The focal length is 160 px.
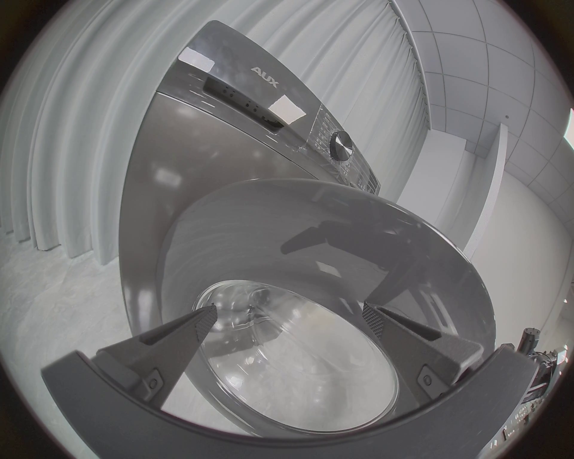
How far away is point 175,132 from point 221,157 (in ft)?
0.219

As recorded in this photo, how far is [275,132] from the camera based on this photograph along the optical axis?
204mm

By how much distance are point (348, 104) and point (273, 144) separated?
97.0 centimetres

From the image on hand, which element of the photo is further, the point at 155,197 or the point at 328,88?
the point at 328,88

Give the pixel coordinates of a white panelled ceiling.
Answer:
(490, 54)

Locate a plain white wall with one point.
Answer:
(527,251)

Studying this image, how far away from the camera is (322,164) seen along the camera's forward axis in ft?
0.904

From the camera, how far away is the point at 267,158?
0.220m

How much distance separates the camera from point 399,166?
1.622 meters

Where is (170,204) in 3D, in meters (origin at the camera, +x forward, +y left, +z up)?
(0.180, 0.157, 0.034)

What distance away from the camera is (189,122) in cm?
14.3

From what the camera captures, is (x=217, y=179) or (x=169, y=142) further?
(x=217, y=179)

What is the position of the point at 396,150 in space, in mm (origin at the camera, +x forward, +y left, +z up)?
(1397, -1230, 879)

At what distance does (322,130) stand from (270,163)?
0.113 metres

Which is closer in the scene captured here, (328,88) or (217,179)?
(217,179)

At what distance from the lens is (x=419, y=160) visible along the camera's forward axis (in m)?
1.937

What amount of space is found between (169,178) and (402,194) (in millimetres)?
2872

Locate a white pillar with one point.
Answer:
(492, 178)

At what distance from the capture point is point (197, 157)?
0.171 meters

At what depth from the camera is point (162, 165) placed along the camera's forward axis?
15.2 centimetres
